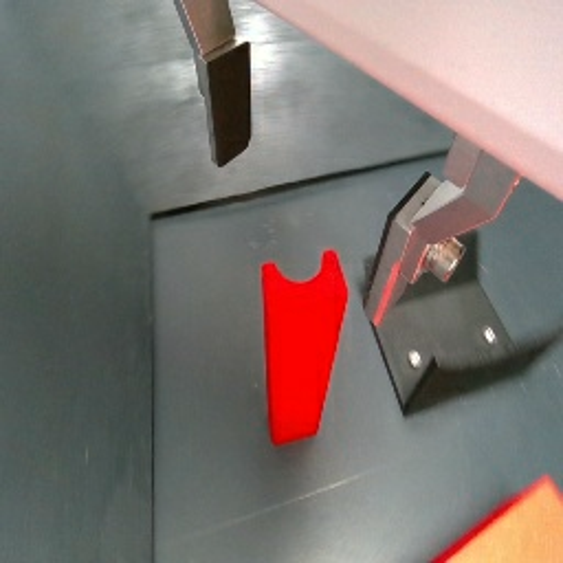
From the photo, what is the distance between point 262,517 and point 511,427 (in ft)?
0.701

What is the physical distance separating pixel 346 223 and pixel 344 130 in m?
0.088

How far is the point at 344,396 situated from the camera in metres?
0.299

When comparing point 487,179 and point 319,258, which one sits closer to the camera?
point 487,179

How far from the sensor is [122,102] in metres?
0.367

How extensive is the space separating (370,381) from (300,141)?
0.723 ft

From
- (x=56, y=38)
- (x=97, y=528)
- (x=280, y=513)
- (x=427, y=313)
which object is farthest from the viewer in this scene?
(x=56, y=38)

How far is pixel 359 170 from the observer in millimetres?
422

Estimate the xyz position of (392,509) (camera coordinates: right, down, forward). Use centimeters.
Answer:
(8.9, 12.8, 25.9)

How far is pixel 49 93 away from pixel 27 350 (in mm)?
214

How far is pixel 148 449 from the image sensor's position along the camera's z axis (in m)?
0.268

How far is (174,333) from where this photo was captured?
1.072ft

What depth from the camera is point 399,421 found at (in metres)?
0.289

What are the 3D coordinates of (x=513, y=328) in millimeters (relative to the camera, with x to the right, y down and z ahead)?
(229, 33, 328)

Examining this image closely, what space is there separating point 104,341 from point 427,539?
27.2 cm

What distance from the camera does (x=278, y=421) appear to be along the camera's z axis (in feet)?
0.804

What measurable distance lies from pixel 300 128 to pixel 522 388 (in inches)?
11.67

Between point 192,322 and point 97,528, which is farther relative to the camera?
point 192,322

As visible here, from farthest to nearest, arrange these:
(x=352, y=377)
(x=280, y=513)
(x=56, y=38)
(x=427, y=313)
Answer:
1. (x=56, y=38)
2. (x=427, y=313)
3. (x=352, y=377)
4. (x=280, y=513)

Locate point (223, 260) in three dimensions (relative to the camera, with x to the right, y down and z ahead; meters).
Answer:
(-0.055, -0.018, 0.366)

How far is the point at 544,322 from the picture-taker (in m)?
0.331

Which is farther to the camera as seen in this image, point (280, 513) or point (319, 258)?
point (319, 258)

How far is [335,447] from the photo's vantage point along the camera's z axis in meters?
0.279
